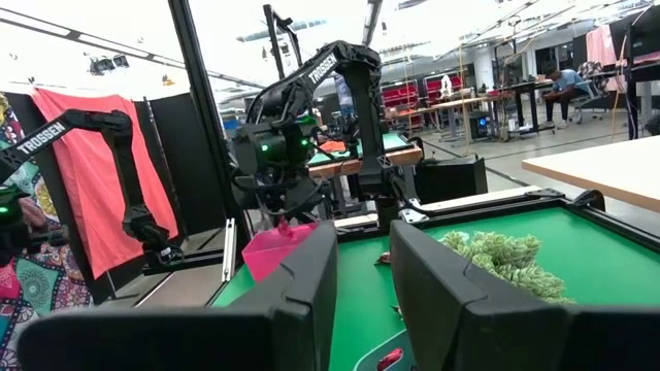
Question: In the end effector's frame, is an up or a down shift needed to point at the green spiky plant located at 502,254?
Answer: Down.

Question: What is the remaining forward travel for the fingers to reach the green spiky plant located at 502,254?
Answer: 17.1 centimeters.

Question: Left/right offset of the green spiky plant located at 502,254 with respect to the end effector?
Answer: Right by 15.0 centimeters.

